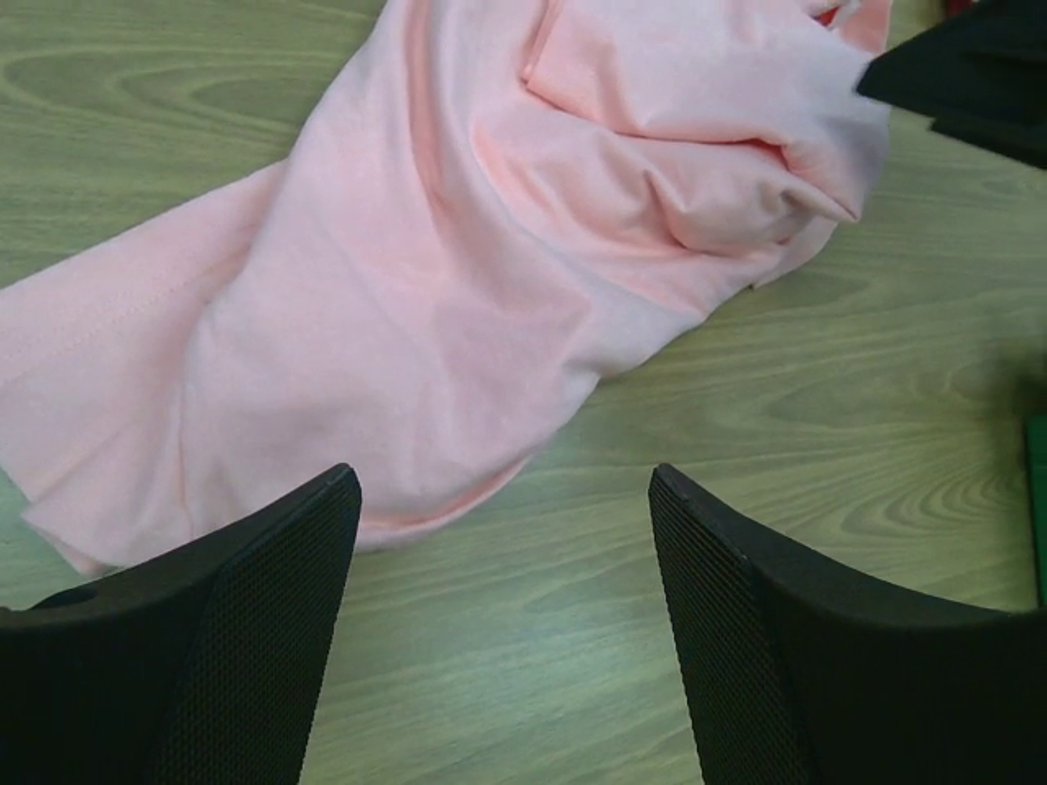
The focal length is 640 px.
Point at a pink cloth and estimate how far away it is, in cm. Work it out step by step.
Location: (444, 278)
Edge pixels: (331, 89), (572, 415)
Apparent size = sqrt((572 - 331)^2 + (415 - 89)^2) = 405 px
True size: about 16.1 cm
Distance from the camera = focal length * true size / apparent size = 640 * 16.1 / 405 = 25.4 cm
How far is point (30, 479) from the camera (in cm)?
19.8
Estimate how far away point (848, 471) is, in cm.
34.9
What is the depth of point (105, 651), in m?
0.063
